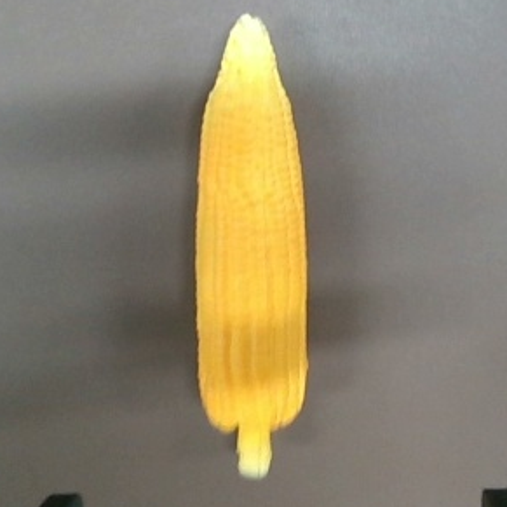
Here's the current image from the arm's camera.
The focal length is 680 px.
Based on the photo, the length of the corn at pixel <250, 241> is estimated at 212 millimetres.
